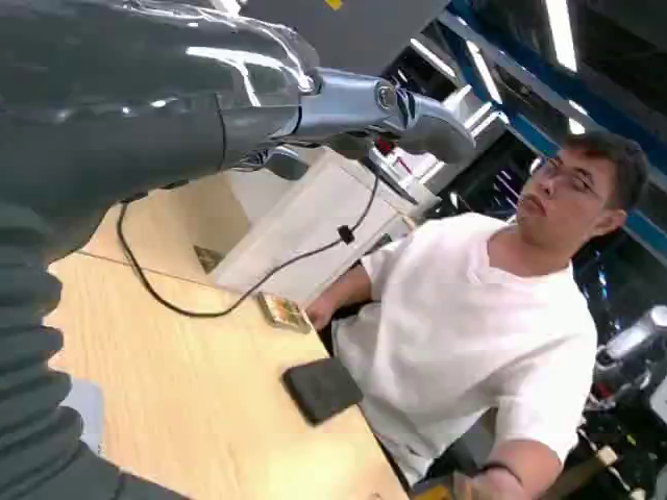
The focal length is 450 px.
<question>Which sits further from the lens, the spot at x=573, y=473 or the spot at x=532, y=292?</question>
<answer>the spot at x=573, y=473</answer>
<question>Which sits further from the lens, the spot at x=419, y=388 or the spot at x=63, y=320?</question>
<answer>the spot at x=419, y=388</answer>
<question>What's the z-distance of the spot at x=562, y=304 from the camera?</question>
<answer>approx. 68.6 centimetres</answer>
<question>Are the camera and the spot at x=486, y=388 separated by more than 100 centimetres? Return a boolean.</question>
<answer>false</answer>
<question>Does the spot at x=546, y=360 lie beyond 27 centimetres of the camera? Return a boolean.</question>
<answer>true</answer>
